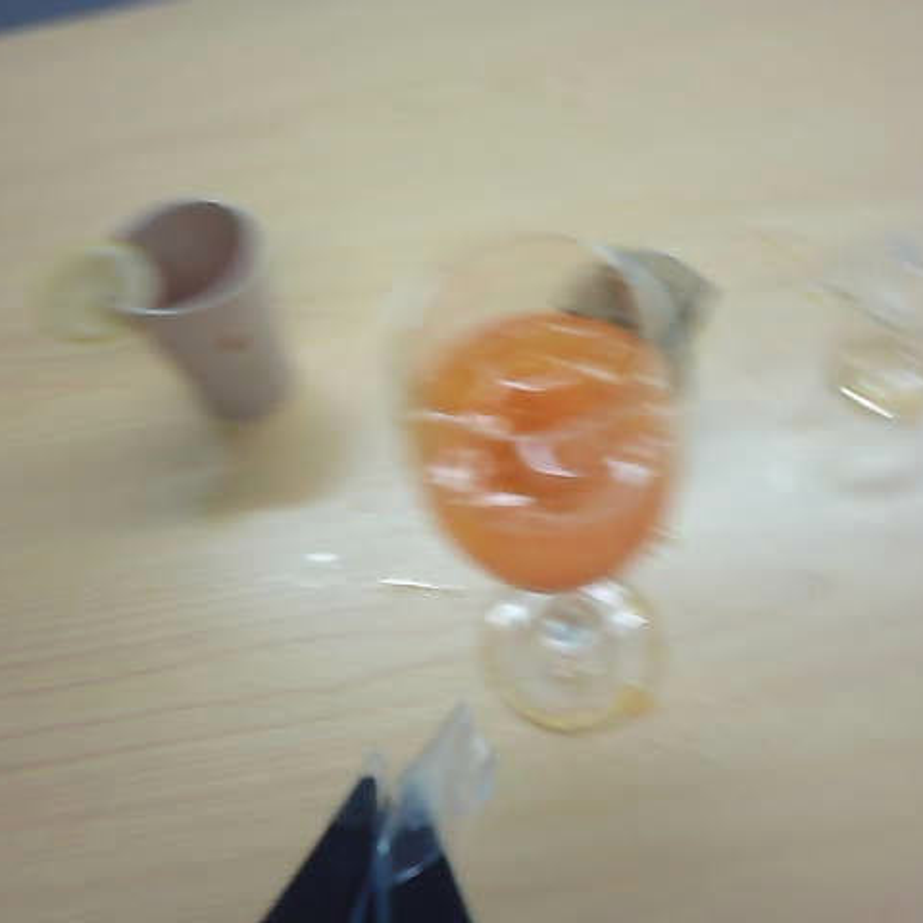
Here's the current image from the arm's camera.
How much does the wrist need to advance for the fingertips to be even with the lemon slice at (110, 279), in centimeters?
30.9 centimeters or so.
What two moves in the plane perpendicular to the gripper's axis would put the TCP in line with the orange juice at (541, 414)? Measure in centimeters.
Shift 2.7 centimeters right and 2.1 centimeters down.
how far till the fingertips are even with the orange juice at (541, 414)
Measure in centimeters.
Approximately 14.4 centimeters.
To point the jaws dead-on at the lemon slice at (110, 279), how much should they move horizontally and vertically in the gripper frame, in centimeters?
Move the gripper 15.1 centimeters left and 3.6 centimeters down.
